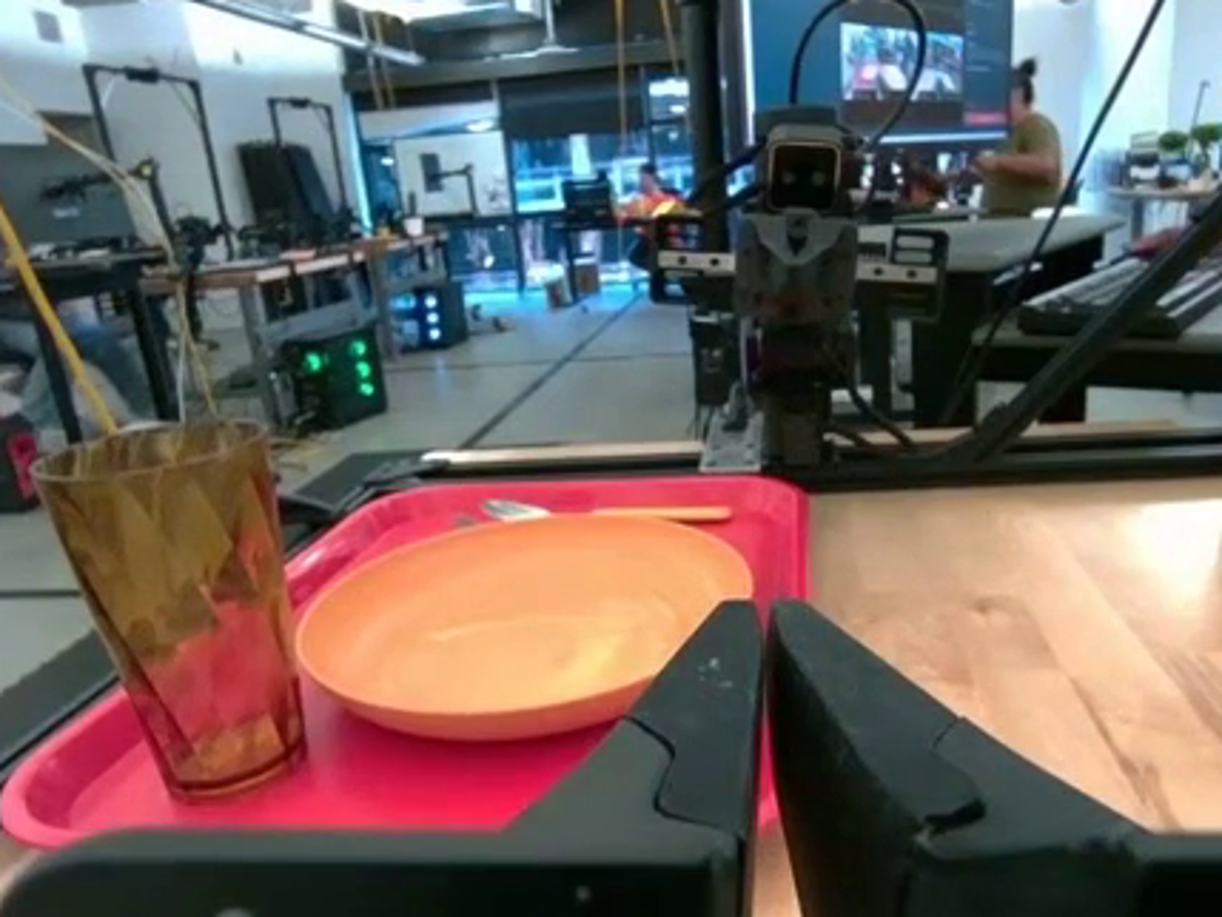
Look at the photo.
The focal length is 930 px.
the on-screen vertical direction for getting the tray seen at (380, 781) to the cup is up
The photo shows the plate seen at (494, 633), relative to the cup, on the right.
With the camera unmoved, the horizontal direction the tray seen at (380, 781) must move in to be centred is right.
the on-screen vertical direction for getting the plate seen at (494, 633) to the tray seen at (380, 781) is down
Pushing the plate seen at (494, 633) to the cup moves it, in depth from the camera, closer
